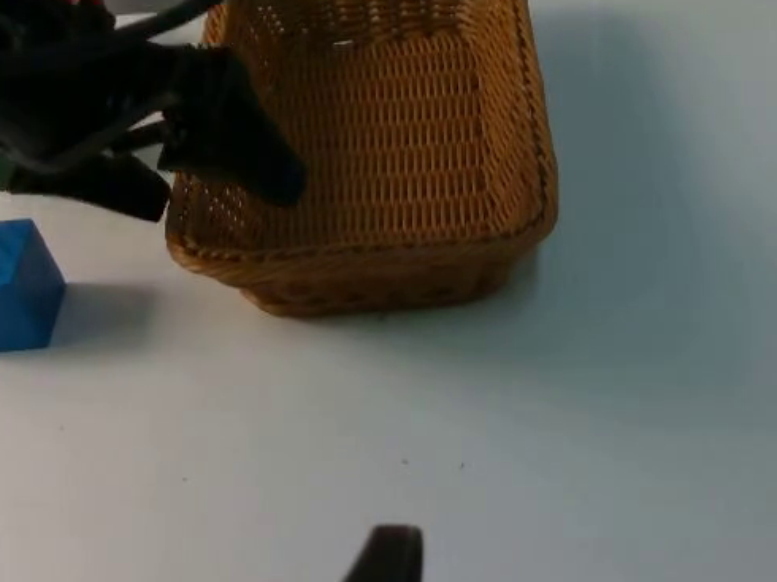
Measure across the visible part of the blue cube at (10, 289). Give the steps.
Actual size ≈ 6.9 cm
Edge pixels: (10, 221), (10, 351)
Apparent size = 351 − 221 = 130 px
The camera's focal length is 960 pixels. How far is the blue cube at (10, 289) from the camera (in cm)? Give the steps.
Depth = focal length × actual size ÷ apparent size = 960 × 6.9 ÷ 130 = 51.0 cm
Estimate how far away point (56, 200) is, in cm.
60.4
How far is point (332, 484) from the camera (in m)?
0.454
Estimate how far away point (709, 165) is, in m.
0.584
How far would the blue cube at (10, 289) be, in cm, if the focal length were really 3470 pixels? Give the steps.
Depth = focal length × actual size ÷ apparent size = 3470 × 6.9 ÷ 130 = 184.2 cm
